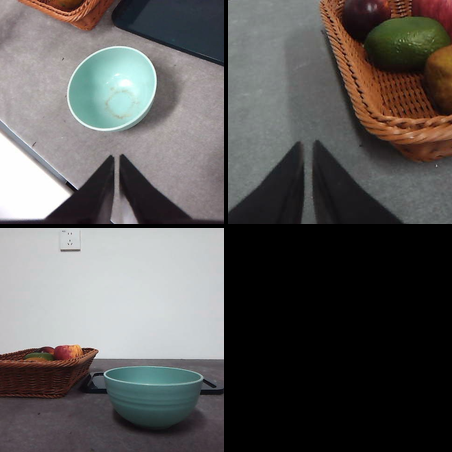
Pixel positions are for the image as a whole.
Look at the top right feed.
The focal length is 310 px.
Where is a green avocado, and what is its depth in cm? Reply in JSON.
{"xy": [405, 40], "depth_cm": 30.6}
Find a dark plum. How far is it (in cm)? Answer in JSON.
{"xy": [364, 9], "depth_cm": 37.9}
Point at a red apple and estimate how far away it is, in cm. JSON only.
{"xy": [446, 4], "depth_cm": 32.5}
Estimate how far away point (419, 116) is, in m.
0.278
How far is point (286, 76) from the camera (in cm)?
39.4
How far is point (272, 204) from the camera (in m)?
0.079
